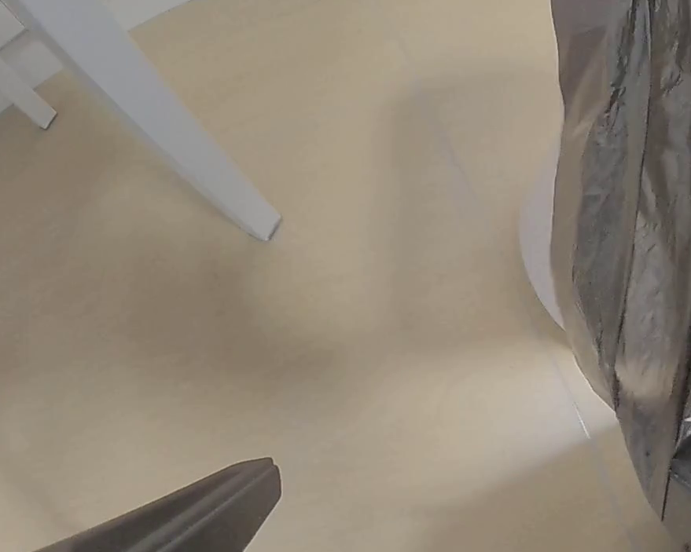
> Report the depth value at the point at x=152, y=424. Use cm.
33.5 centimeters
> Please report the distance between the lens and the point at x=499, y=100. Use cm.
34.2 centimeters
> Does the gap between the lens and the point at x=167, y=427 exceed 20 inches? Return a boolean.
false
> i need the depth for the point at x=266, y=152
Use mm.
378 millimeters
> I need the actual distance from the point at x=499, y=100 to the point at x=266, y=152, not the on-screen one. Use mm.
222 millimeters
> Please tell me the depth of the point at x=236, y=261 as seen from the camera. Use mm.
355 millimeters
